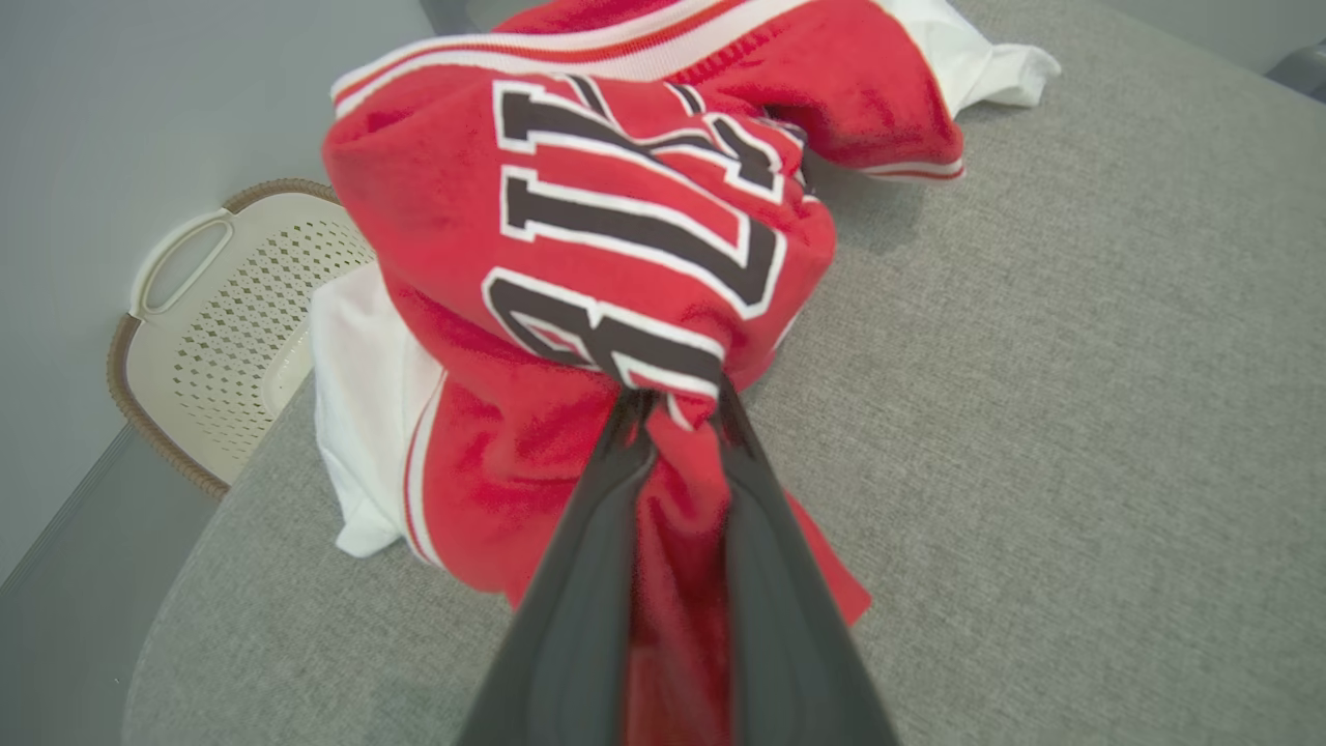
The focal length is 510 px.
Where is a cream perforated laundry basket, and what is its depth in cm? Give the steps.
Location: (222, 331)
Edges: (144, 437), (318, 182)
Size in the image = sqrt((318 - 144)^2 + (437 - 182)^2) = 309 px
Real size: about 27.1 cm
Depth = focal length * real size / size in the image = 510 * 27.1 / 309 = 44.7 cm
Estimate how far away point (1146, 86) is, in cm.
19.9
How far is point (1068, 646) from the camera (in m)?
0.13
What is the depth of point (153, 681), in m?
0.16
